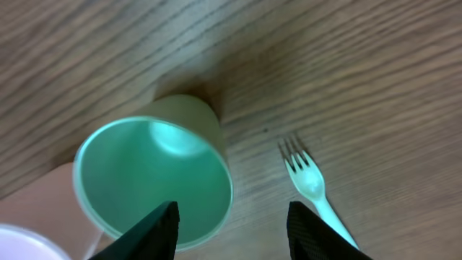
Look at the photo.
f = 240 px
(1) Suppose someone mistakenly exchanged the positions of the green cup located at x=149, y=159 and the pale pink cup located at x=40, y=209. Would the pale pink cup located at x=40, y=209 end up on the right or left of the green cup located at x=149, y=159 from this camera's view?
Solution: right
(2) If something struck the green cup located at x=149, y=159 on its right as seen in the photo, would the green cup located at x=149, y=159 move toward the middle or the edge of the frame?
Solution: the edge
